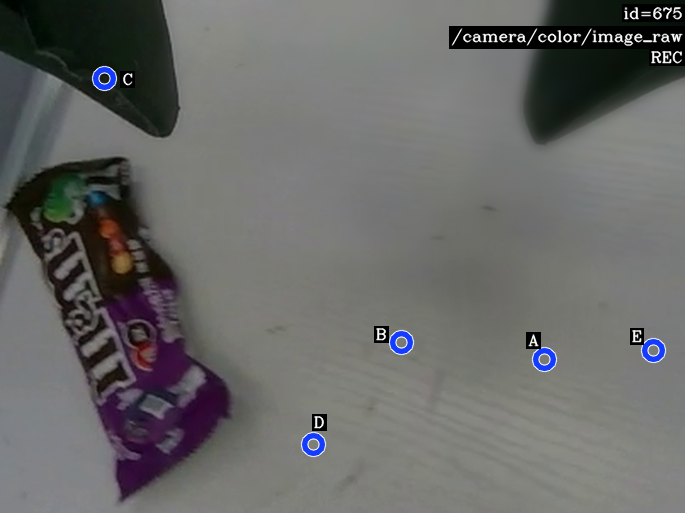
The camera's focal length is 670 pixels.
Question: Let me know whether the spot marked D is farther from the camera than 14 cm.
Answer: Yes

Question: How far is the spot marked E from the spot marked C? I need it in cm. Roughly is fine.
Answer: Estimated: 20 cm.

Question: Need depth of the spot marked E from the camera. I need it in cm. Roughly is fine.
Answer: Around 23 cm.

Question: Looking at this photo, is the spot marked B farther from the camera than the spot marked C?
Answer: Yes

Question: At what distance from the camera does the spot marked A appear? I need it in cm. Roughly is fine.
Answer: Looks like 23 cm.

